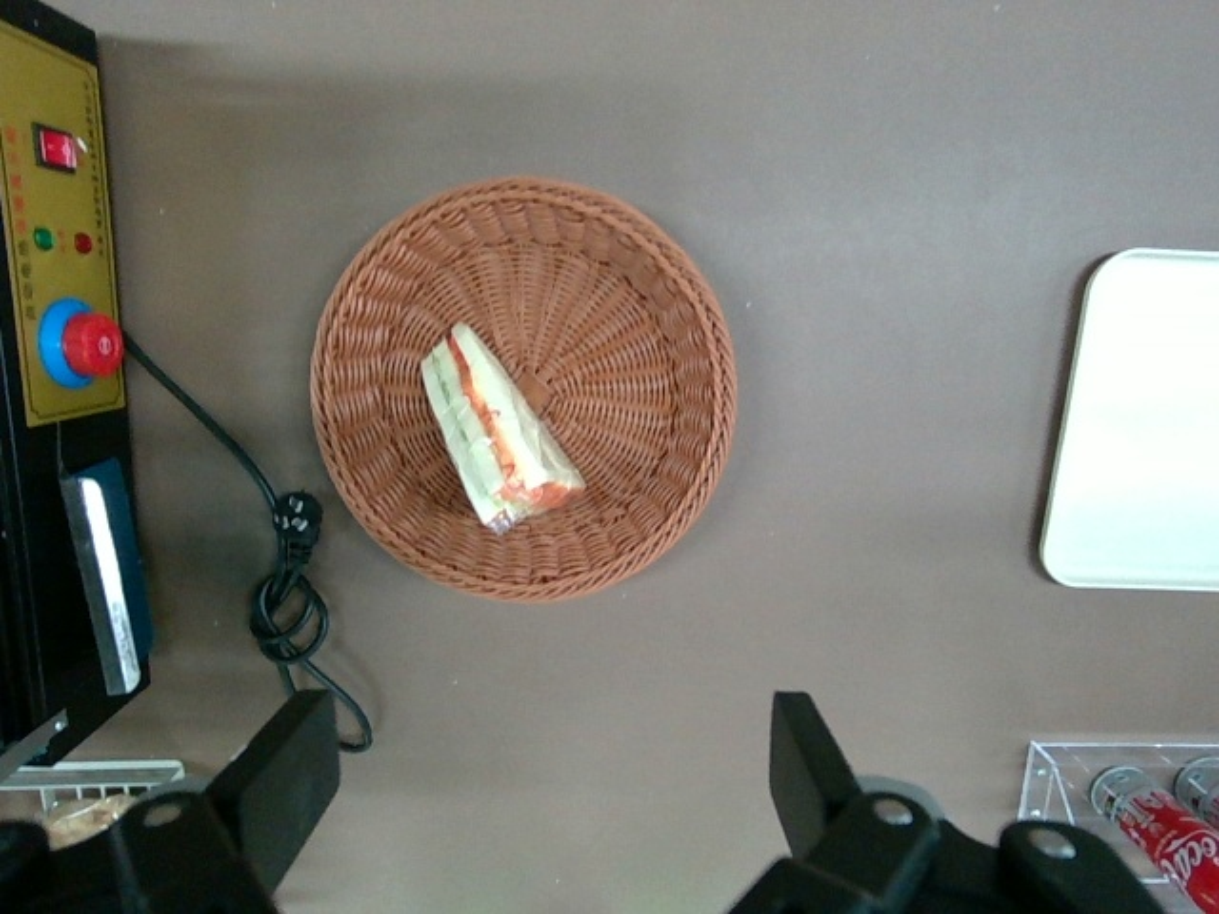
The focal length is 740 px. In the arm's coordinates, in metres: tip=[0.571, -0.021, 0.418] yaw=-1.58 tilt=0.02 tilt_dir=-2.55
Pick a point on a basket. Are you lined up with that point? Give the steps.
Basket: pixel (599, 315)
Spot straight below the gripper: (589, 440)
Error right in the image ≈ 0.008 m
Error up in the image ≈ 0.092 m
Image right, in the arm's axes = (cos(yaw), sin(yaw)) = (cos(-1.58), sin(-1.58)) = (-0.009, -1.000)
Image up, in the arm's axes = (-sin(yaw), cos(yaw)) = (1.000, -0.009)
Move = error right × image right + error up × image up = 0.008 × (-0.009, -1.000) + 0.092 × (1.000, -0.009) = (0.092, -0.009) m
New position = tip + move = (0.571, -0.021) + (0.092, -0.009) = (0.663, -0.030) m
Distance to move = √(0.092² + (-0.009)²) = 0.092 m
Lined up (within 0.02 m)? 0.092 ≥ 0.02, so no
